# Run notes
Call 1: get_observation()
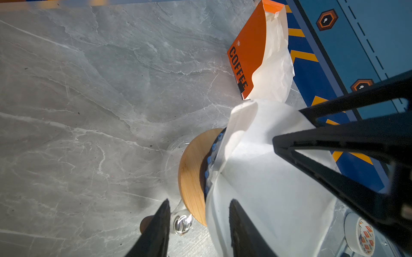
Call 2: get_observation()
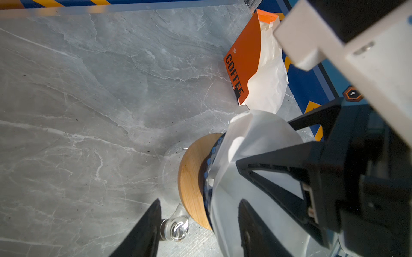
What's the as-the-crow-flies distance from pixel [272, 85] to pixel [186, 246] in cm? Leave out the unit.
33.2
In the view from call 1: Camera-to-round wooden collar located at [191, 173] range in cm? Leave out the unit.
14.8
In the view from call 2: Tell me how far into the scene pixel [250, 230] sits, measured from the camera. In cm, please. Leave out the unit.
7.7
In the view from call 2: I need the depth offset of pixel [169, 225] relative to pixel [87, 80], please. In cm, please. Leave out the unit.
-8.9
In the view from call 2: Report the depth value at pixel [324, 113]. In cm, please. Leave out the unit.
12.4
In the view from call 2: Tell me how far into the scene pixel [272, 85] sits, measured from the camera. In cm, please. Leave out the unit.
30.8
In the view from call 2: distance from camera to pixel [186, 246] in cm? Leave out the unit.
24.9
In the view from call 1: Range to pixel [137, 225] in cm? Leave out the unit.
22.2
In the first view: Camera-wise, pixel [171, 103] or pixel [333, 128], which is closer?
pixel [333, 128]
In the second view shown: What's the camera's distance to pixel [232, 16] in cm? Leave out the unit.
43.2
